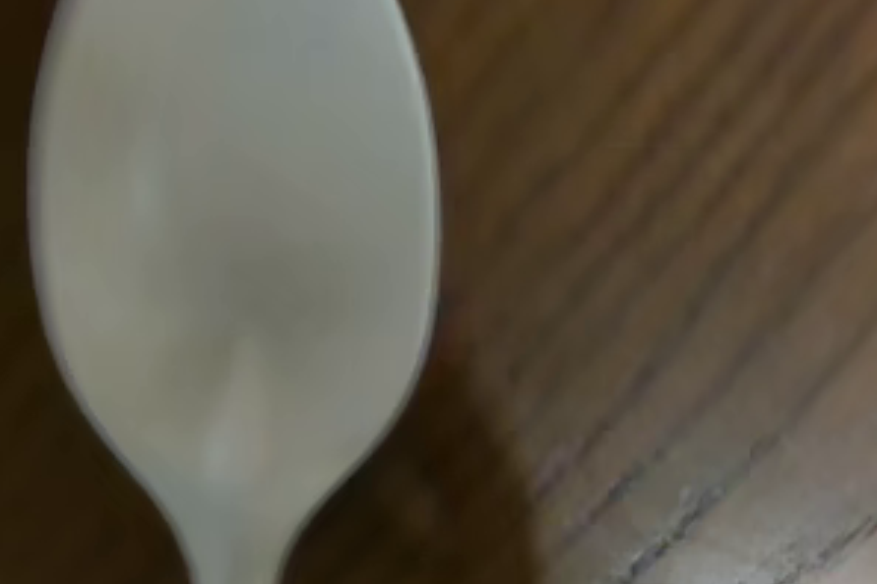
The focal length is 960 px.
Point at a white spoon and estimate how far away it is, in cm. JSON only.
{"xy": [237, 219], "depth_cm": 10.2}
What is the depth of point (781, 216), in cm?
10.2
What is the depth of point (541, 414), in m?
0.11
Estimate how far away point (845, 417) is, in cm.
10.6
